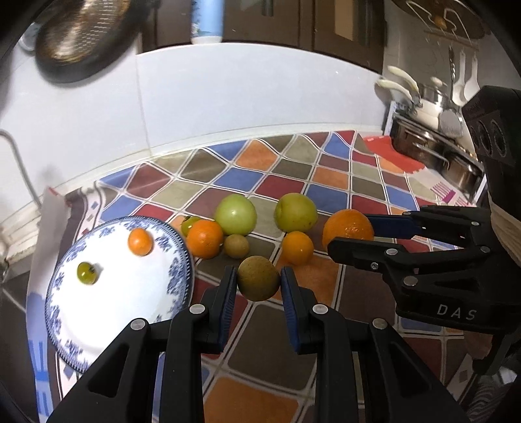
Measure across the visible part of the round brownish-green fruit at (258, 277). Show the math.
Actual span ~ 2.9 cm
Endpoints: (258, 255), (258, 301)
Span in the image = 301 - 255 = 46 px
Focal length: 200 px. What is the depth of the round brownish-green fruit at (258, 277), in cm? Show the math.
Distance = focal length * actual span / span in the image = 200 * 2.9 / 46 = 12.6 cm
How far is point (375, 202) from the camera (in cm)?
30.4
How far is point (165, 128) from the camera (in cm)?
31.5
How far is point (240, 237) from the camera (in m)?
0.213
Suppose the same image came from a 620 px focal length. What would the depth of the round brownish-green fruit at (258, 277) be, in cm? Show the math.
Distance = focal length * actual span / span in the image = 620 * 2.9 / 46 = 39.1 cm
